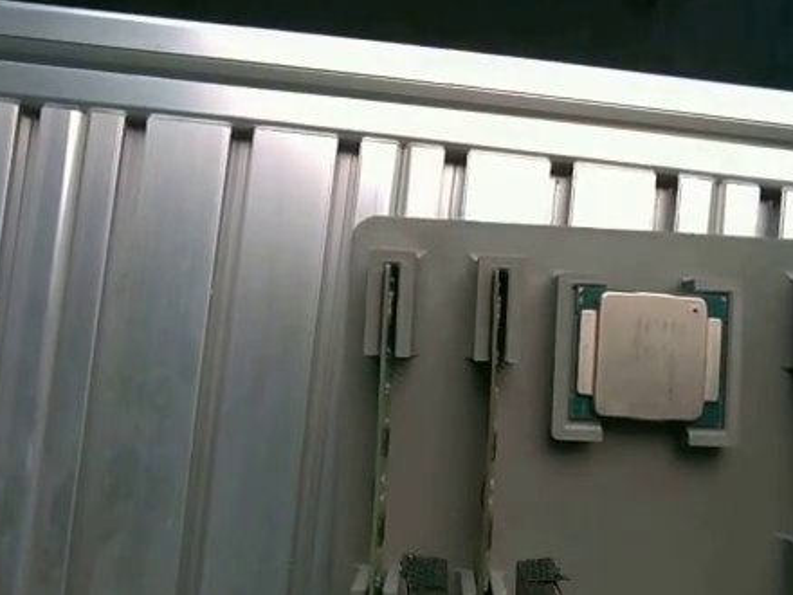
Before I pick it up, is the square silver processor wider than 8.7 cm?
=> no
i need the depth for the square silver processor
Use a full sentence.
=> Measured from the camera, the square silver processor is 24.1 cm away.
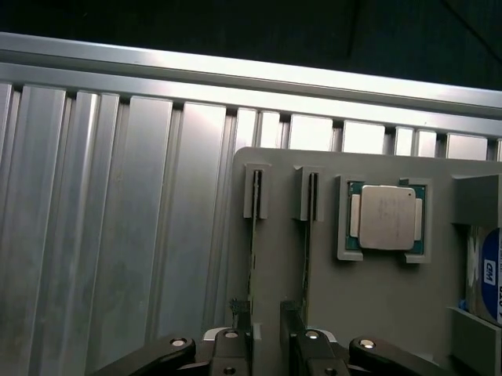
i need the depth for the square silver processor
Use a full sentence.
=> Measured from the camera, the square silver processor is 20.6 cm away.
